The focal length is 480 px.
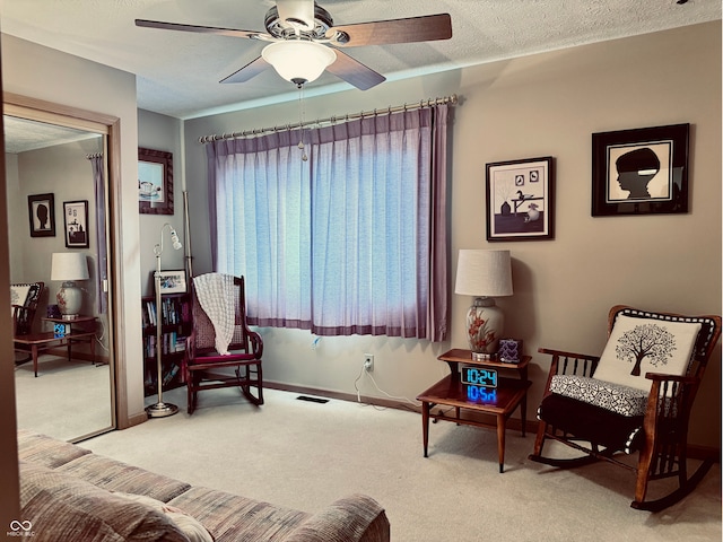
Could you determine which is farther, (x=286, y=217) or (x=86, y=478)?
(x=286, y=217)

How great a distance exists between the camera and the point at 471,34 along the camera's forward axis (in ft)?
9.91

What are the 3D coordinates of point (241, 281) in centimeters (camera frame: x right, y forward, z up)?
(-107, 430, -10)

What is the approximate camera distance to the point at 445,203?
3639 millimetres

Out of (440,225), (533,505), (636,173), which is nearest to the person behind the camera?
(533,505)

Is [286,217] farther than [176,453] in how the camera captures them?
Yes

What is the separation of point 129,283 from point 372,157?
2093 millimetres

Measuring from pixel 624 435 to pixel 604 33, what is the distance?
240 centimetres

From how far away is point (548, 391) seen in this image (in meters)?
2.92

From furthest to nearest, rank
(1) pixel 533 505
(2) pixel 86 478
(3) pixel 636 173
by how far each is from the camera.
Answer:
1. (3) pixel 636 173
2. (1) pixel 533 505
3. (2) pixel 86 478

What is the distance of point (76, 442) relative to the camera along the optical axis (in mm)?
3264

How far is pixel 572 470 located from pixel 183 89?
3943 mm

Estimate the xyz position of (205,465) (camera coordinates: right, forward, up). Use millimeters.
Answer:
(-943, 2922, -1175)

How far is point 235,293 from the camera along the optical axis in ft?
14.1

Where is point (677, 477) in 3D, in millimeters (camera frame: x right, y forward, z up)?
(1754, 2693, -1145)

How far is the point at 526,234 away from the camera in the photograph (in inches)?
135

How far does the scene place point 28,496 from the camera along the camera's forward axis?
3.33 feet

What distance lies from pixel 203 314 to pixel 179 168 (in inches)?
62.9

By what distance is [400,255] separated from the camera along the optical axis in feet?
12.4

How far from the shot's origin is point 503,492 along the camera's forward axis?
8.48ft

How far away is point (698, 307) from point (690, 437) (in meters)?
0.81

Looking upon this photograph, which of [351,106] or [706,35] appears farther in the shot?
[351,106]

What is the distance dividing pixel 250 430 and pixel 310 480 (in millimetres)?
891
